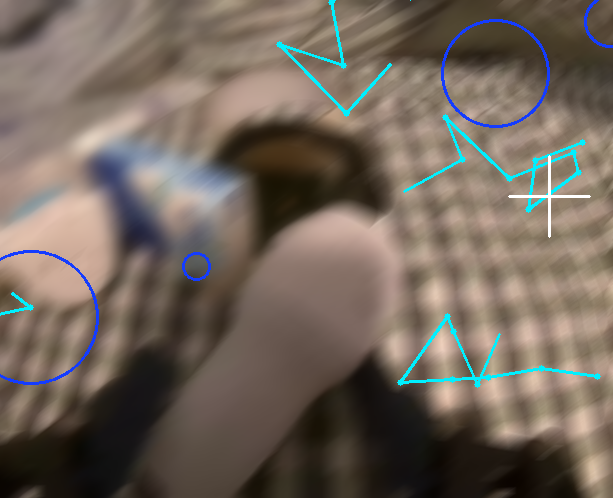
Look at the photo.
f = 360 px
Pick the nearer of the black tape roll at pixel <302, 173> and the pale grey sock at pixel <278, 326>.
the pale grey sock
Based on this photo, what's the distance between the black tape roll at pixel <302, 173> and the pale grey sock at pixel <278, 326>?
0.066 meters
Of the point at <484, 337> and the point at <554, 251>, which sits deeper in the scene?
the point at <554, 251>
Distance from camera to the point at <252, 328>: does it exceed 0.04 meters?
yes
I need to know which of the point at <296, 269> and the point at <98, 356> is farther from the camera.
the point at <98, 356>
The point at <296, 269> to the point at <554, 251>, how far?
0.138 meters
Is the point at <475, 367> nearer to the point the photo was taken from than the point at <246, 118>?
yes
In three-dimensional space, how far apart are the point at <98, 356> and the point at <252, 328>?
0.082 meters
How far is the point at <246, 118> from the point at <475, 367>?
0.196 meters
